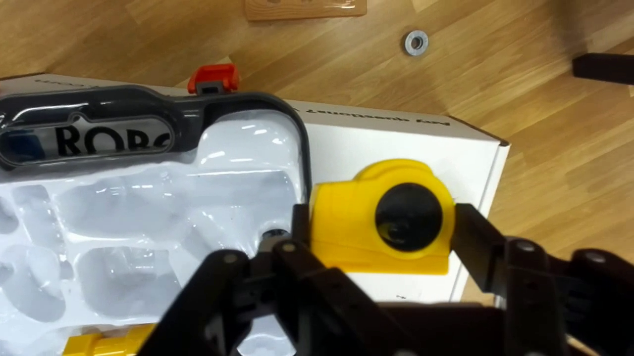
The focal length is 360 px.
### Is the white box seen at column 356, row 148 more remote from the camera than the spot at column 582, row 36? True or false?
false

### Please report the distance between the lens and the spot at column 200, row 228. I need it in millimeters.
289mm

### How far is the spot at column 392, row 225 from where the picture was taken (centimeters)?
16cm

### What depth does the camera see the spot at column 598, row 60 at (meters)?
0.37m

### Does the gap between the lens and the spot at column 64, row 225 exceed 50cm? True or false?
false

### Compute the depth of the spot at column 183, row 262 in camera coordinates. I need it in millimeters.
284mm

